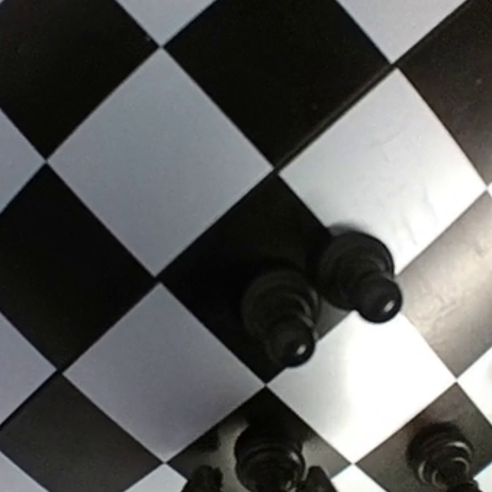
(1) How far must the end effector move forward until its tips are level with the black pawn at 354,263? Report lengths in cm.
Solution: approx. 1.6 cm
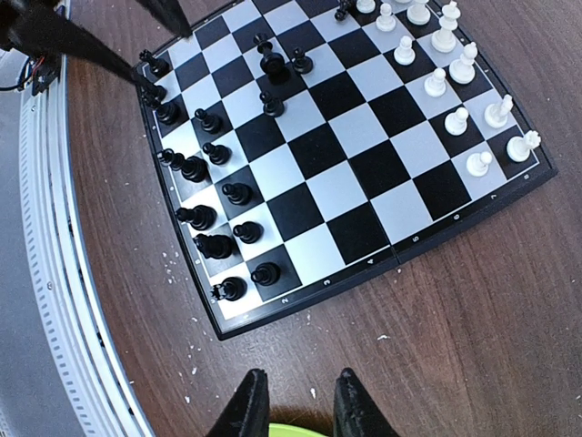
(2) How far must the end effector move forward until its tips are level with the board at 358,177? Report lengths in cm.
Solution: approx. 13.3 cm
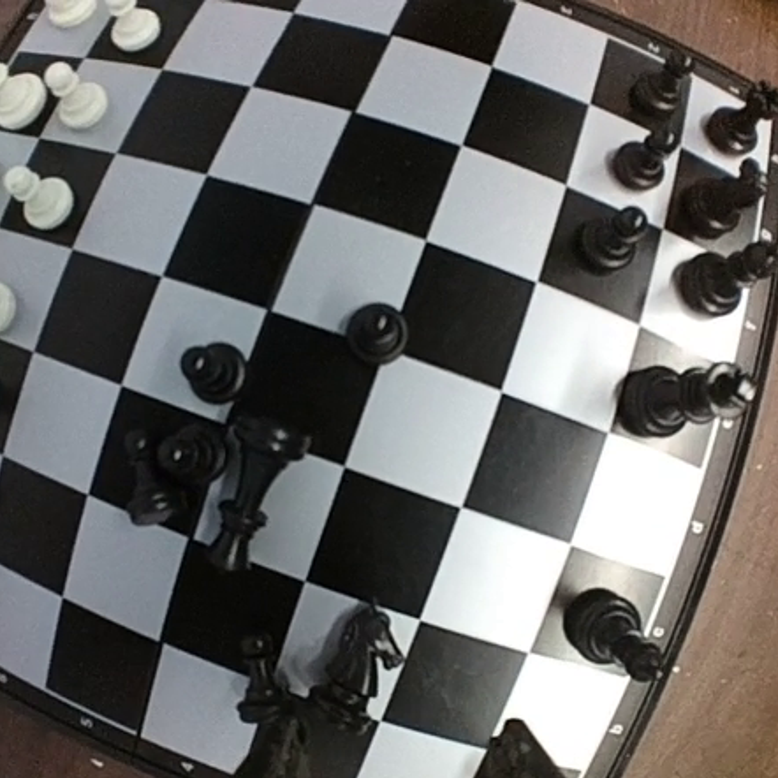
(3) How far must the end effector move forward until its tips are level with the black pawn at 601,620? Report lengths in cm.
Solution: approx. 4.8 cm
